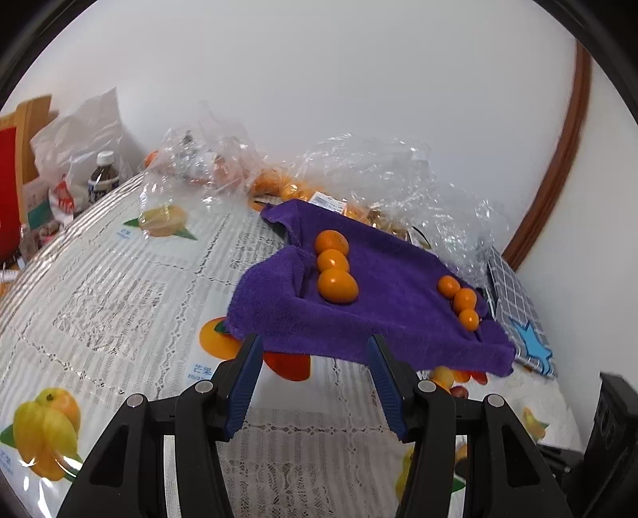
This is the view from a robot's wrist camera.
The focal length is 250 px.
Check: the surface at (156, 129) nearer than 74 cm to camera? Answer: yes
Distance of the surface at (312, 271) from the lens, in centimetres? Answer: ~25.6 cm
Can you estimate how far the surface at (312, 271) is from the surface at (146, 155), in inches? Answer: ~18.7 in
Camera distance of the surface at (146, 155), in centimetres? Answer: ~40.0 cm
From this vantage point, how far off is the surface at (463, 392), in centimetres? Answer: ~17.9 cm
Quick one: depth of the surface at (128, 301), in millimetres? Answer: ~144 mm
